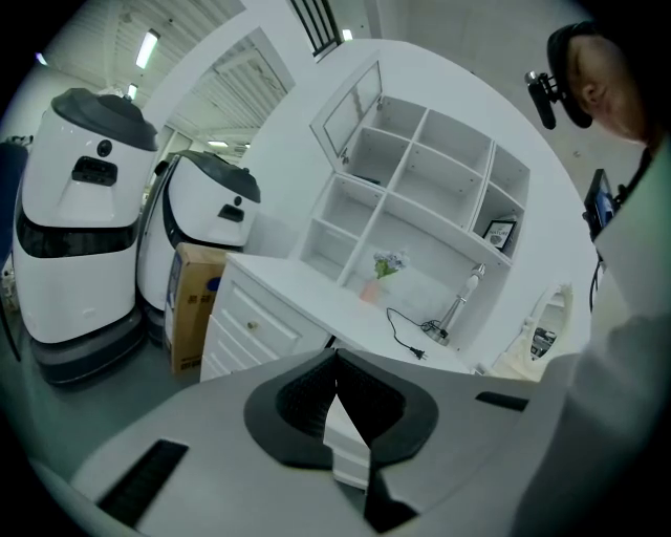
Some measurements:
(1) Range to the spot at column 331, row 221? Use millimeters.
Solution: The depth is 952 millimeters.
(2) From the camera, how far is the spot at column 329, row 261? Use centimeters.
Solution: I'd estimate 96.6 centimeters.
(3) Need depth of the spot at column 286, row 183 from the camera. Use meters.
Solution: Approximately 1.060 meters.
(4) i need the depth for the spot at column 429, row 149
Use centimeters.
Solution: Depth: 58.7 centimeters.
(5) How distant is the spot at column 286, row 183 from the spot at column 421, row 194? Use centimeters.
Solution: It comes to 92.5 centimeters.
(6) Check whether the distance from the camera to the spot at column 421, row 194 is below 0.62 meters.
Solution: no
